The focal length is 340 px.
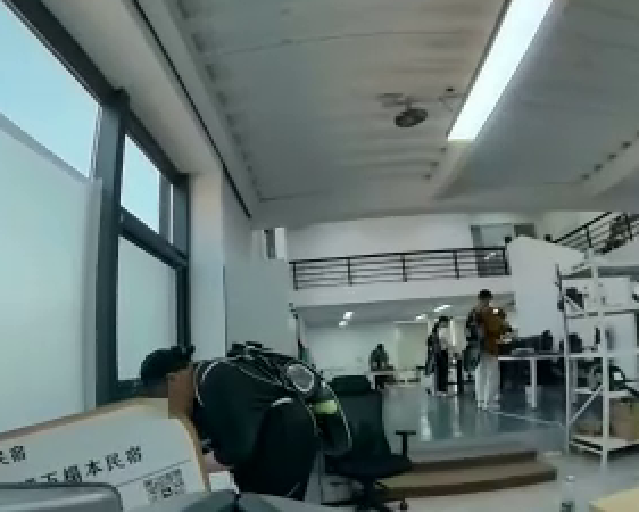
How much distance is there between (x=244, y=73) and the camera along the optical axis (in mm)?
2019

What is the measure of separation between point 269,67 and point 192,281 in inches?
56.52

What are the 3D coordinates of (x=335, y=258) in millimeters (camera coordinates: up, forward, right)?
(-28, 5002, 229)

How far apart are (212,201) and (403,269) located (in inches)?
133.63

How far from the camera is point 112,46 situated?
1324 millimetres

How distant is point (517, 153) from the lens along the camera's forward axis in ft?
10.208

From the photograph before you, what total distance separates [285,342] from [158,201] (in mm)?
1297

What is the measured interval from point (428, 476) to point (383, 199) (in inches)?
101.89

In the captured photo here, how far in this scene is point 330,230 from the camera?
17.095 feet

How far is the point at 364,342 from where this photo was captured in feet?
16.830

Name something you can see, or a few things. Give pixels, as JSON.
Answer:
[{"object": "card stand", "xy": [67, 449]}]

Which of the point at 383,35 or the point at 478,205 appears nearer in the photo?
the point at 383,35

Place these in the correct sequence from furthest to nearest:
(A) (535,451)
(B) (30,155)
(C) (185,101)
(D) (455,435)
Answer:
(D) (455,435)
(A) (535,451)
(C) (185,101)
(B) (30,155)

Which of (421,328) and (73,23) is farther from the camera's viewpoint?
(421,328)

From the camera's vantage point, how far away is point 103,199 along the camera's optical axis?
4.472ft

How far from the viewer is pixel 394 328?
527.7cm

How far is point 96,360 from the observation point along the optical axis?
3.750 feet

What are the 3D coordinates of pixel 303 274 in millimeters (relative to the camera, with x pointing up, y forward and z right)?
(-257, 4991, -225)
